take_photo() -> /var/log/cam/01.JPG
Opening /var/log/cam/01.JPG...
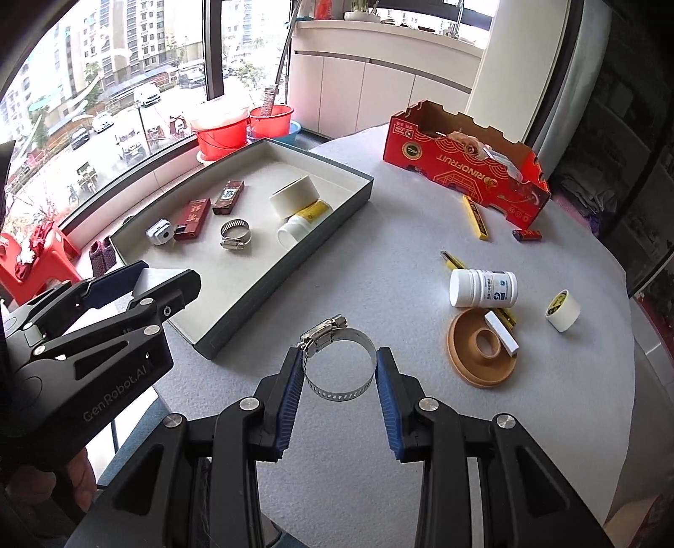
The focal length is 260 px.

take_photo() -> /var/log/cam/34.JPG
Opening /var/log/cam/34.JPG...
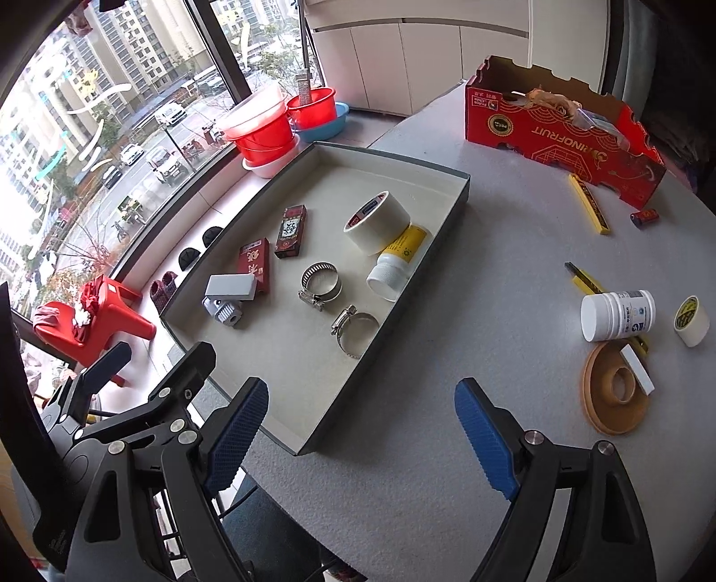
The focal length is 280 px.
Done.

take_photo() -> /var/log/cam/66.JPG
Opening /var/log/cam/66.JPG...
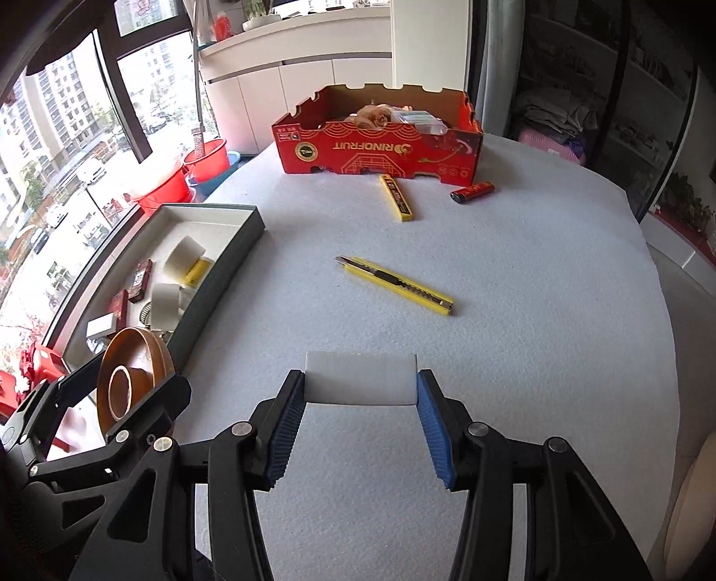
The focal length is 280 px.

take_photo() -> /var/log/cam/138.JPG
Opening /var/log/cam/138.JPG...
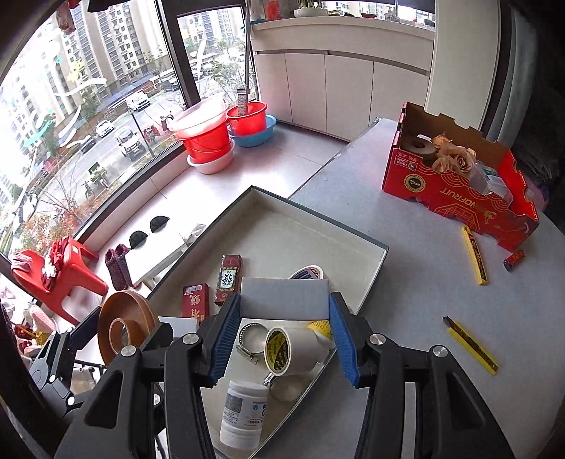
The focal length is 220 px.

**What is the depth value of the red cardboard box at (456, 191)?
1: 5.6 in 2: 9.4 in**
2: 9.4 in

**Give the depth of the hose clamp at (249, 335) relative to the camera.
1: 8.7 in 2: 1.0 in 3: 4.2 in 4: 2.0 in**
1: 8.7 in

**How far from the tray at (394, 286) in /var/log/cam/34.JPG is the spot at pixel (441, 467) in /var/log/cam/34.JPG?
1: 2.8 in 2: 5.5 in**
2: 5.5 in

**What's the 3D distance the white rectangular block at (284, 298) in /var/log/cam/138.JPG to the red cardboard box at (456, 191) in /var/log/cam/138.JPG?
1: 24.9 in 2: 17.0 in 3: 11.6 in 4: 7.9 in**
3: 11.6 in

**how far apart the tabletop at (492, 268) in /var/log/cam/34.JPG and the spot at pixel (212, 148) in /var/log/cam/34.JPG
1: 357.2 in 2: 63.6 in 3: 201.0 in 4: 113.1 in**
2: 63.6 in

